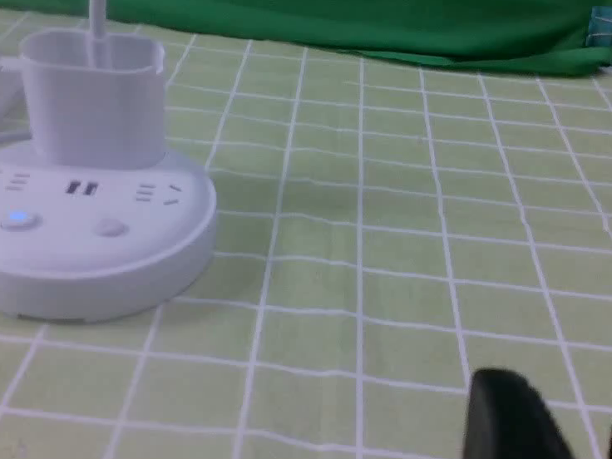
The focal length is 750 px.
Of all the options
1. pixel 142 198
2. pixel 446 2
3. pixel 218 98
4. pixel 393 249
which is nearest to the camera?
pixel 142 198

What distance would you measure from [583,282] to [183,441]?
235 mm

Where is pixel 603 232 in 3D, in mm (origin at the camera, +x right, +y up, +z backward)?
(177, -2, -453)

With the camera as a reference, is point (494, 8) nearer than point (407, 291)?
No

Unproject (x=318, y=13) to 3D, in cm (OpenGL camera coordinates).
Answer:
(1.0, 18.5, -64.6)

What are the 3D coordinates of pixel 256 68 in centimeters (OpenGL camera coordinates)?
(-4.0, 12.9, -60.5)

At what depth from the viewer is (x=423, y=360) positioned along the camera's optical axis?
13.80 inches

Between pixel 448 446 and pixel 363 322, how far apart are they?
7.8 cm

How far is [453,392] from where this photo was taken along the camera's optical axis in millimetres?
336

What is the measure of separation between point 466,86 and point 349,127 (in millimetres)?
133

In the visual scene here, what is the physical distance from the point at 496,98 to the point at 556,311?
0.257 metres

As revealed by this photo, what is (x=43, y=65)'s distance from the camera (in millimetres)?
367

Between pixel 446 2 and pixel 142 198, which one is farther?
pixel 446 2

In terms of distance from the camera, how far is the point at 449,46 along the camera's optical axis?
64.2 cm

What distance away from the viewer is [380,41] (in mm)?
646

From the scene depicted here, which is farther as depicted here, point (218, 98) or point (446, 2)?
point (446, 2)

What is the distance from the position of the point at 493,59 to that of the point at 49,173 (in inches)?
15.96

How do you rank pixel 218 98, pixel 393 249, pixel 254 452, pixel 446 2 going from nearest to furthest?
pixel 254 452 < pixel 393 249 < pixel 218 98 < pixel 446 2

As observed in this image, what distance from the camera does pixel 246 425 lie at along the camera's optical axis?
309mm

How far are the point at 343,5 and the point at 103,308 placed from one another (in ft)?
1.286

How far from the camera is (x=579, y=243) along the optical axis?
17.43 inches

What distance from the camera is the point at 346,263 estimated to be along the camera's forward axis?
40.5cm

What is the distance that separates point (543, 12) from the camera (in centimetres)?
63.3
